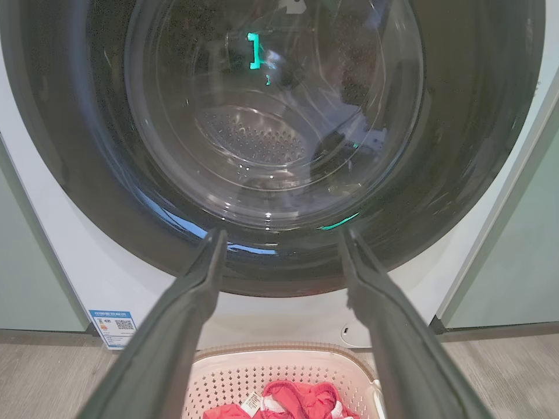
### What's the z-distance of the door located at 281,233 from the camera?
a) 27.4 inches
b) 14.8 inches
b

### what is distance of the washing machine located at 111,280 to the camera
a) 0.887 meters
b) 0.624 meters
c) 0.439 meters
c

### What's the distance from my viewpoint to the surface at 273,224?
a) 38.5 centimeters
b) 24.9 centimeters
a

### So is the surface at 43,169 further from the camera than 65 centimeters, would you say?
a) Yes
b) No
b

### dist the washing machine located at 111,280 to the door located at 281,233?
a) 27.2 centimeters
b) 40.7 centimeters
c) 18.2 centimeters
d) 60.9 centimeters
a

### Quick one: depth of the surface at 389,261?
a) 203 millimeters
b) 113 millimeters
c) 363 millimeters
c

